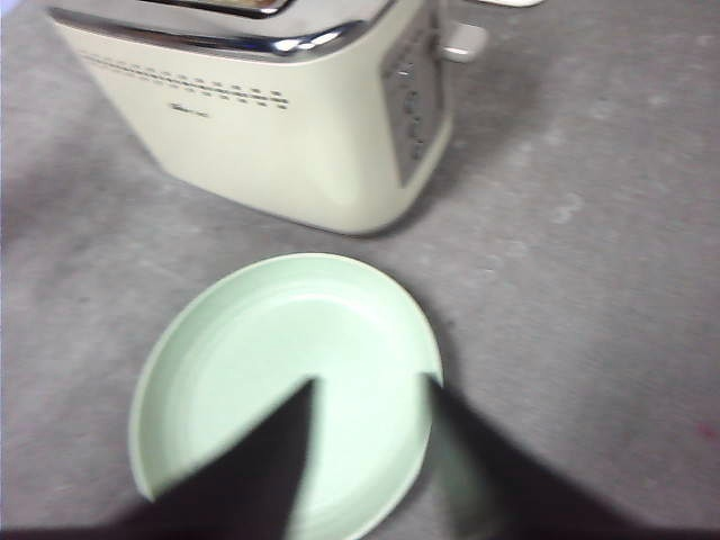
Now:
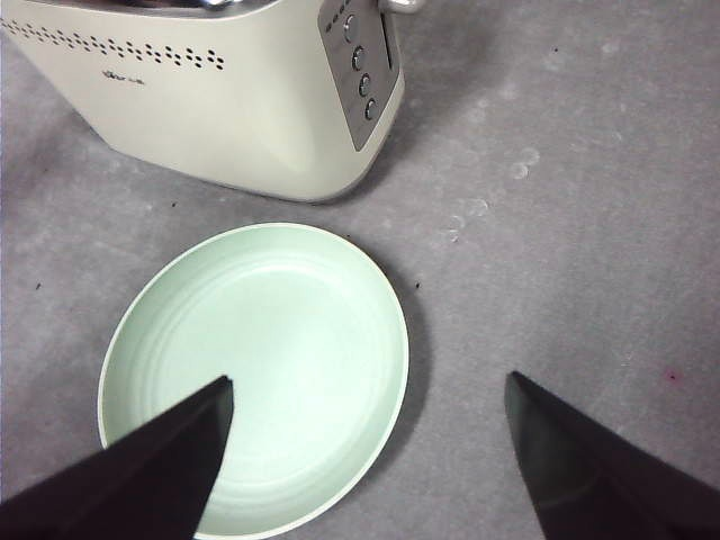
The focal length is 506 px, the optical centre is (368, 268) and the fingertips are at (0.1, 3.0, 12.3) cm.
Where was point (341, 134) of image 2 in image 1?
[388, 172]
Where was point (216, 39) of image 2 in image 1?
[283, 82]
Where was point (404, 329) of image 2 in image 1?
[437, 365]
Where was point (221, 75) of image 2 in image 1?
[283, 114]
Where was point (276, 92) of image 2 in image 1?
[332, 132]
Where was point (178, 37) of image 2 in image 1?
[247, 78]
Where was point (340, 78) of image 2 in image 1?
[392, 120]
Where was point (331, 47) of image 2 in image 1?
[387, 92]
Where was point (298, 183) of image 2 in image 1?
[342, 216]
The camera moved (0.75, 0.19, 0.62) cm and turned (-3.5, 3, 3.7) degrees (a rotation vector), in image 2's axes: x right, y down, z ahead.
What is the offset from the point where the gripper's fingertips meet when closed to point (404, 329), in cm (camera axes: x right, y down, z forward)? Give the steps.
Match in image 1: (437, 365)
Lens distortion: small
With the camera's turn undone = (437, 365) rotated by (3.5, -3, -3.7) degrees = (415, 329)
Parallax in x = 415 − 404 = 11 px
Pixels from centre = 415 − 368 = 47 px
Depth = (focal length × move right − pixels from centre × move ahead) ÷ parallax = (506 × 0.75 − 47 × 0.62) ÷ 11 = (379.5 − 29.14) ÷ 11 = 350.36 ÷ 11 = 31.9 cm
Right of the camera = (x − centre x) × depth ÷ focal length = (404 − 368) × 31.9 ÷ 506 = 2.3 cm
Down from the camera = (y − centre y) × depth ÷ focal length = (329 − 268) × 31.9 ÷ 506 = 3.8 cm
From the fingertips = (right, down, depth) − fingertips = (2.3, 3.8, 31.9) − (0.1, 3.0, 12.3) = (2.2, 0.8, 19.6) cm
Between the fingers? no
